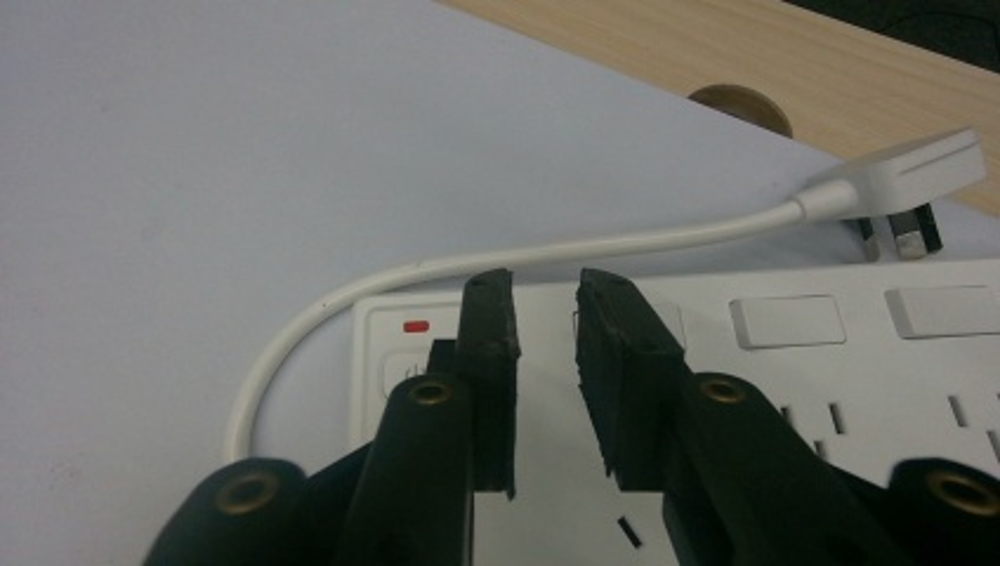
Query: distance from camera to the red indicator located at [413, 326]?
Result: 14.1 cm.
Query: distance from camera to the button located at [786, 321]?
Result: 13.9 cm.
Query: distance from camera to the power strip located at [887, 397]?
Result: 13.2 cm.
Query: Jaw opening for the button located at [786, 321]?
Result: 1.3 cm.
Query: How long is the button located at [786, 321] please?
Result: 3.0 cm.
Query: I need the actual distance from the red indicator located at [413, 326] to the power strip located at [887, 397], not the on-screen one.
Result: 12.6 cm.
